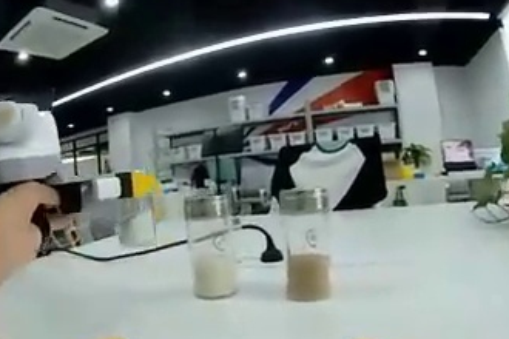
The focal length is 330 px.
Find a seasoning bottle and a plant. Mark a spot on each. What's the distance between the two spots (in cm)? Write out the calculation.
Seasoning bottle: at (306, 208), depth ≈ 33.6 cm
Plant: at (415, 153), depth ≈ 280.2 cm
Gap in the image plane ≈ 171.6 cm
Depth gap = 280.2 - 33.6 = 246.6 cm
Total distance = √(gap in the image plane² + depth gap²) = √(171.6² + 246.6²) = 300.4 cm
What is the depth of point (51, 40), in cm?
271.0
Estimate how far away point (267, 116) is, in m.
5.415
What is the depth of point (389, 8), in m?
3.296
